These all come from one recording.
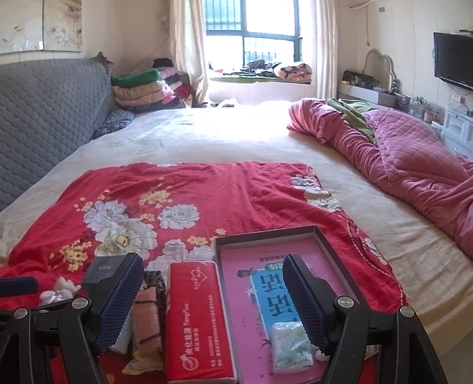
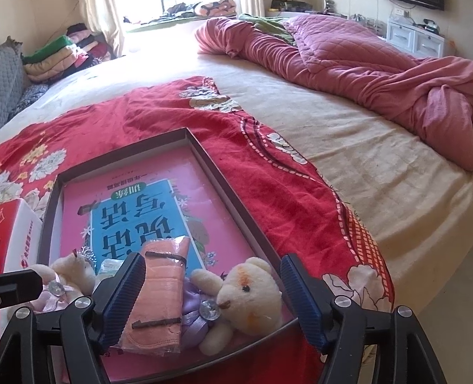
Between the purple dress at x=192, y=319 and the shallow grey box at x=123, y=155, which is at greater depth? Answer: the shallow grey box
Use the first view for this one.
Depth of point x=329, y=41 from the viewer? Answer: 94 inches
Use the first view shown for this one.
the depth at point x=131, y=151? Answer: 37 inches
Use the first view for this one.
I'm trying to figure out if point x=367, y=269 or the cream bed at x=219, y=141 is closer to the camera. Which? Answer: point x=367, y=269
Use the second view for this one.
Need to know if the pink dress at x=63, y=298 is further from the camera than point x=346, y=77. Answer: nope
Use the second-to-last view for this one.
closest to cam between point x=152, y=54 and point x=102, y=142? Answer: point x=102, y=142
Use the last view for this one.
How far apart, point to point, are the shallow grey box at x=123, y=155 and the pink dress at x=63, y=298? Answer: 9 inches
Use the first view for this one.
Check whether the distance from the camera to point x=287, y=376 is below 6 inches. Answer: nope
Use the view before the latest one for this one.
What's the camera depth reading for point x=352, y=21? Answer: 91 inches
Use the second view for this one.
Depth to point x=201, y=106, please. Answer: 19 inches
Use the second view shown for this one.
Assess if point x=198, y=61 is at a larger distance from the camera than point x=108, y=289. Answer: yep
